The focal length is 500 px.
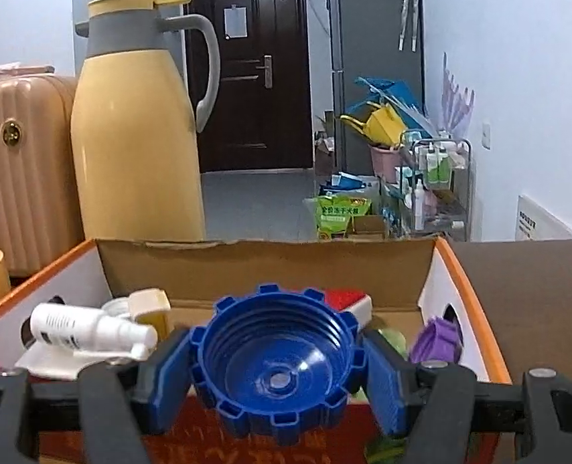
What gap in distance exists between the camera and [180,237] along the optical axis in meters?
0.517

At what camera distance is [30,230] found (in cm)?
49.7

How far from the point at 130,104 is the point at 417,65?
8.756 ft

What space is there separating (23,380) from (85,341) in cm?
22.4

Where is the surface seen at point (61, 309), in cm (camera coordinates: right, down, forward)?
(-14.9, 5.2, 30.5)

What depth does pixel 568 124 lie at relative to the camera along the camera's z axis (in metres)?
1.084

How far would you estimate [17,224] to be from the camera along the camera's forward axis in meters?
0.495

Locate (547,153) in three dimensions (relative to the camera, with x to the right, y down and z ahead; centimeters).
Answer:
(72.0, -21.3, 122.7)

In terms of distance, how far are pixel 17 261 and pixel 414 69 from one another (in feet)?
8.977

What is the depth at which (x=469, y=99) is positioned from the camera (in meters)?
1.922

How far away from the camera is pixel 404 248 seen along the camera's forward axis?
420 mm

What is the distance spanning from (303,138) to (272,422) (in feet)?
14.969

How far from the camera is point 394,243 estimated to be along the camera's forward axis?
419 mm

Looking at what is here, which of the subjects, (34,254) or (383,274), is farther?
(34,254)

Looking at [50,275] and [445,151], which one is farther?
[445,151]

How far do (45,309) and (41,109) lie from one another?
25.8cm

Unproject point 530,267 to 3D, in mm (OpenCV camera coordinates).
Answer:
(274, 40, 513)

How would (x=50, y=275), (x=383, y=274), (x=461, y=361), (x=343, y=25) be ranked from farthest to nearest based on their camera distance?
(x=343, y=25) → (x=383, y=274) → (x=50, y=275) → (x=461, y=361)

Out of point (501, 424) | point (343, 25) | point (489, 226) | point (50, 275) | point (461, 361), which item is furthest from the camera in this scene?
point (343, 25)

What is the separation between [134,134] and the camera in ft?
1.543

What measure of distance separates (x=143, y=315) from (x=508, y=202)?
1458 millimetres

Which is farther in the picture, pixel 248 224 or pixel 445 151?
pixel 248 224

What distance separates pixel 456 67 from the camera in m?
2.081
